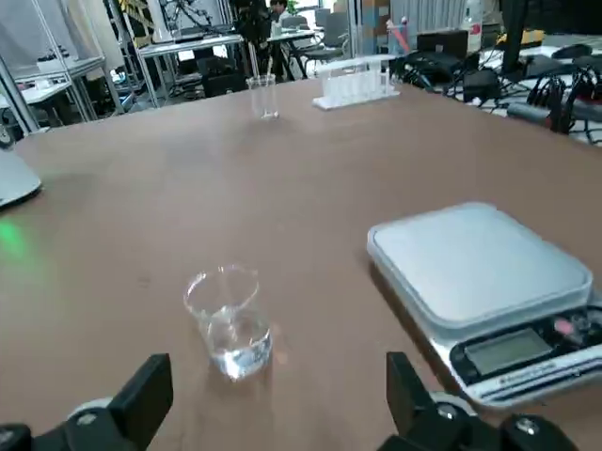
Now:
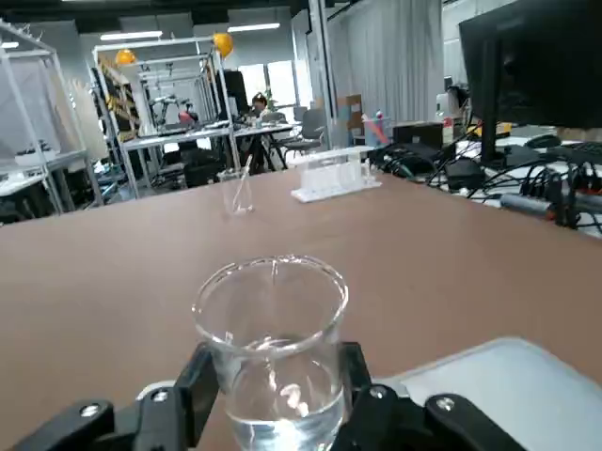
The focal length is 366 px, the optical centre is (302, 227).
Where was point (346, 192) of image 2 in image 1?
[365, 100]
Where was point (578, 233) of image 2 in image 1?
[569, 139]
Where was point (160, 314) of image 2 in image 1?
[209, 194]
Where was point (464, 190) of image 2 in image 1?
[476, 99]
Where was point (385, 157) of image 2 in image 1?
[406, 66]
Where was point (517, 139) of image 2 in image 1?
[547, 48]
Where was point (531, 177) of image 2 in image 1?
[539, 87]
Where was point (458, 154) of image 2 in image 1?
[480, 64]
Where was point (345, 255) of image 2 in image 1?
[360, 153]
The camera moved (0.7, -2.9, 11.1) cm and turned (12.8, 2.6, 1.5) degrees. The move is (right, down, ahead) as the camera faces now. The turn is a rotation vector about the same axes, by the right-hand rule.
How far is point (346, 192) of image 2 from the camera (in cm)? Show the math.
Same point in image 1: (365, 100)
Lens distortion: small
With the camera's turn undone = (365, 100) rotated by (-12.8, -2.6, -1.5) degrees = (343, 186)
Disparity in y = 186 − 192 = -6 px, too small to triangulate
Depth by eye ≈ 91.2 cm
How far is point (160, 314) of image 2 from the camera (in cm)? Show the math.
Same point in image 1: (209, 194)
Lens distortion: small
With the camera's turn undone = (209, 194) rotated by (-12.8, -2.6, -1.5) degrees = (191, 279)
Disparity in y = 279 − 314 = -35 px
Pixels from centre = 279 − 227 = 52 px
Depth = (focal length × move down − pixels from centre × move ahead) / disparity = (366 × (-2.9) − 52 × 11.1) / (-35) = (-1061.4 − 577.2) / (-35) = -1638.6 / (-35) = 46.8 cm
